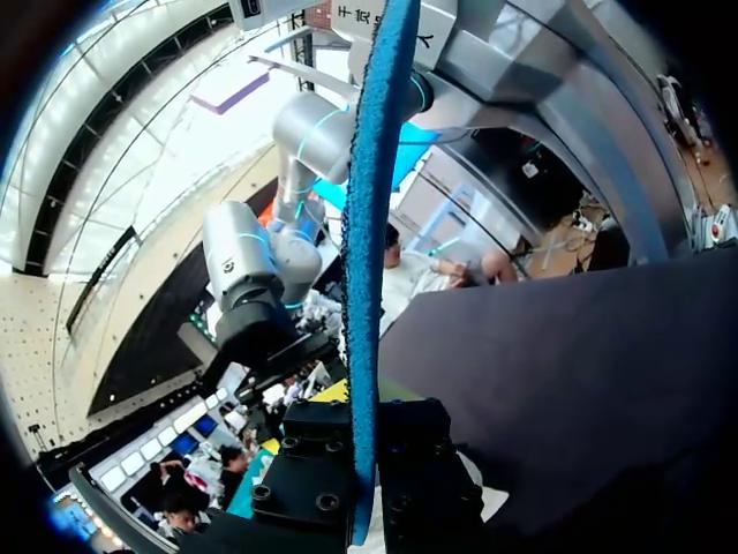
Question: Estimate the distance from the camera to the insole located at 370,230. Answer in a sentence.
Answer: The depth is 0.05m.

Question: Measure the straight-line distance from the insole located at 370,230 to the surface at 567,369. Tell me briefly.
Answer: About 0.30m apart.

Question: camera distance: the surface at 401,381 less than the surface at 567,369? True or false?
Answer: false

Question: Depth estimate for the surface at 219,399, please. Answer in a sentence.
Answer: I'd estimate 5.15m.

